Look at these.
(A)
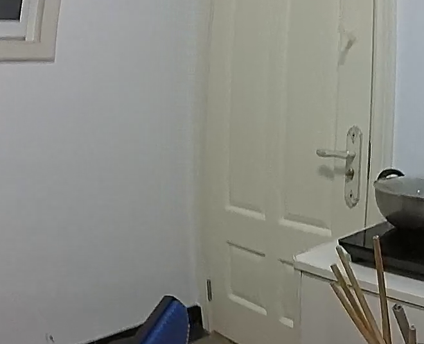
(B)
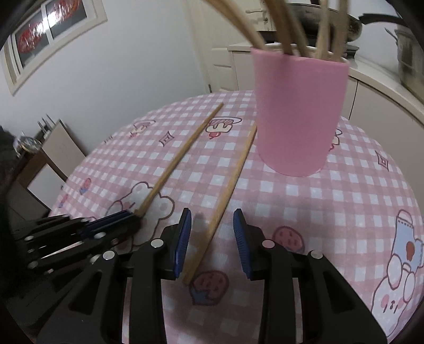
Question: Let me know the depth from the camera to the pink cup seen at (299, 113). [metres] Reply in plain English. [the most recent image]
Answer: The pink cup seen at (299, 113) is at a depth of 0.09 meters.

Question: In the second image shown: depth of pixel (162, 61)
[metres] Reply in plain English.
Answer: Pixel (162, 61) has a depth from the camera of 1.17 meters.

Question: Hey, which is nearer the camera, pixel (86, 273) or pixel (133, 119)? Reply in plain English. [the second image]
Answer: Looking at pixel (86, 273) and pixel (133, 119), the camera sits closer to pixel (86, 273).

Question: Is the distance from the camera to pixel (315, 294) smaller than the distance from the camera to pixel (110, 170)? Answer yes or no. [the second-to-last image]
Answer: Yes

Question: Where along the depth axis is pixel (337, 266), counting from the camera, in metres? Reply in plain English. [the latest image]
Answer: Along the camera's viewing axis, pixel (337, 266) is 0.08 meters out.

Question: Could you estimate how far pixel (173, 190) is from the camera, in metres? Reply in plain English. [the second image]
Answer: Along the camera's viewing axis, pixel (173, 190) is 0.16 meters out.

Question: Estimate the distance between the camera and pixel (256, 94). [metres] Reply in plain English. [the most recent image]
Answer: Measured from the camera, pixel (256, 94) is 0.12 meters away.

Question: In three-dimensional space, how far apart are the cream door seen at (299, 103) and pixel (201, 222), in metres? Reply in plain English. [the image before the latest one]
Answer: The real-world distance between the cream door seen at (299, 103) and pixel (201, 222) is approximately 0.78 meters.

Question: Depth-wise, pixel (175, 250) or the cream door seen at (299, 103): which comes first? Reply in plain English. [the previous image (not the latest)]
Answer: For pixel (175, 250) versus the cream door seen at (299, 103), closer to the camera is the cream door seen at (299, 103).

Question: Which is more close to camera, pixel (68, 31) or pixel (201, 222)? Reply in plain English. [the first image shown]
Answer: Looking at pixel (68, 31) and pixel (201, 222), what sits nearer the lens is pixel (68, 31).

